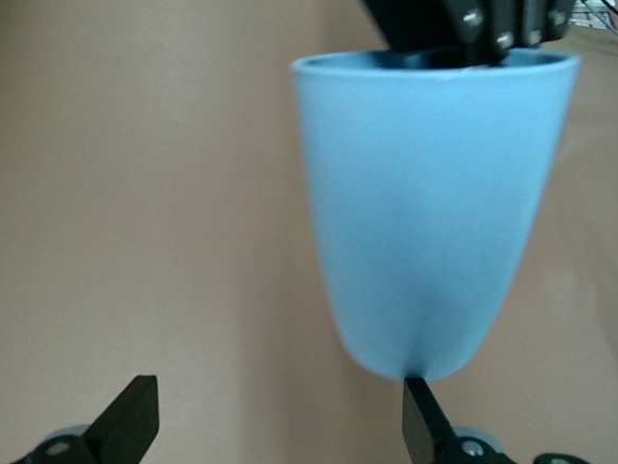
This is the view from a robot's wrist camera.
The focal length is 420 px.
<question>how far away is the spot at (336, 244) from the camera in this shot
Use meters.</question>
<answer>0.145 meters</answer>
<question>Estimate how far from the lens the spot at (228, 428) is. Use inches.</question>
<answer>17.0 inches</answer>
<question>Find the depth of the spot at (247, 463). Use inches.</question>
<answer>16.7 inches</answer>
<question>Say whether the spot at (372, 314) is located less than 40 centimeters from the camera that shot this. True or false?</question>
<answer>true</answer>
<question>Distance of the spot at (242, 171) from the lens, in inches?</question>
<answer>21.2 inches</answer>
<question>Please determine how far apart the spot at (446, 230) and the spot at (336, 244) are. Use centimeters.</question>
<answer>3.7 centimeters</answer>
